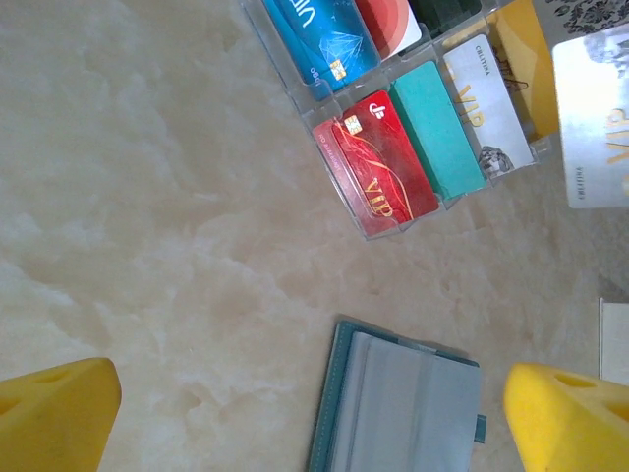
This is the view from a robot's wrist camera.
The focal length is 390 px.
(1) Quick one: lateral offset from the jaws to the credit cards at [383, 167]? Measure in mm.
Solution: right by 48
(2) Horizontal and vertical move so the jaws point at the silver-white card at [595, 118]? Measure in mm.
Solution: right by 137, up by 43
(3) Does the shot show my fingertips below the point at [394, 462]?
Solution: no
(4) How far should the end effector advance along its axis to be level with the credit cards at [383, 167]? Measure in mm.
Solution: 181
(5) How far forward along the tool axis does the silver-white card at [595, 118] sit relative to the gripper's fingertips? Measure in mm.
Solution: 123
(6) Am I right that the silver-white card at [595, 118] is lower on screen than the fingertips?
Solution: no
